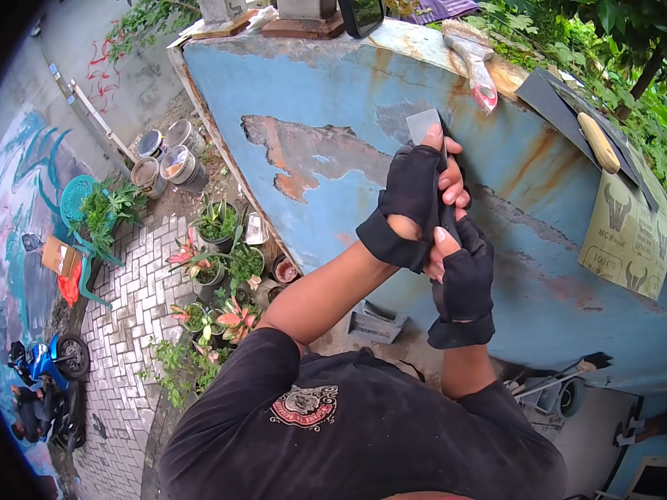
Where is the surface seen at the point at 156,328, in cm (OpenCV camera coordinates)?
(-148.0, 63.6, 167.1)

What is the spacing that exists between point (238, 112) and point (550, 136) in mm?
460

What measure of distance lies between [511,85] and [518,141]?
0.215 feet

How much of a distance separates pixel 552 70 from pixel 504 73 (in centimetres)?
43.6

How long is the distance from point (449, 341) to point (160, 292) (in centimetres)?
228.0

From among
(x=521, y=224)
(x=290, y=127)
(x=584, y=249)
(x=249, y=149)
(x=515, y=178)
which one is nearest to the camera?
(x=584, y=249)

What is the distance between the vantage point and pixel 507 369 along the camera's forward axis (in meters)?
1.358

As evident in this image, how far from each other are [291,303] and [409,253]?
0.579 ft

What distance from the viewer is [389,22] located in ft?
0.718

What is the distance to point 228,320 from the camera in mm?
1377

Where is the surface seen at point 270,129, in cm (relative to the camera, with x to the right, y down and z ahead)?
(-11.4, -20.8, 40.4)

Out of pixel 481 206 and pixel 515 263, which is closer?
pixel 481 206

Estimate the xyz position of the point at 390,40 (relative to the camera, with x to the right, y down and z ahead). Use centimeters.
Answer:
(5.3, -22.0, 19.8)

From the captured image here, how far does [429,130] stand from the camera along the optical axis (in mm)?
240

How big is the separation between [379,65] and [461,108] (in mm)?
97

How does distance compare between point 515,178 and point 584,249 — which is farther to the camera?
point 515,178

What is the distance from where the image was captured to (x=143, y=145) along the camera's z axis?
202.3cm

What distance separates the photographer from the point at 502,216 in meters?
0.327

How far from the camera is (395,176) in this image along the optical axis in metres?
0.256

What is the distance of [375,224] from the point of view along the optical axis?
26.6 centimetres

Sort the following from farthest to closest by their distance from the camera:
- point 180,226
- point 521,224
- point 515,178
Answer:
1. point 180,226
2. point 521,224
3. point 515,178

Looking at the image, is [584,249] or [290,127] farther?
[290,127]

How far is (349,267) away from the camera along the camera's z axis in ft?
0.969
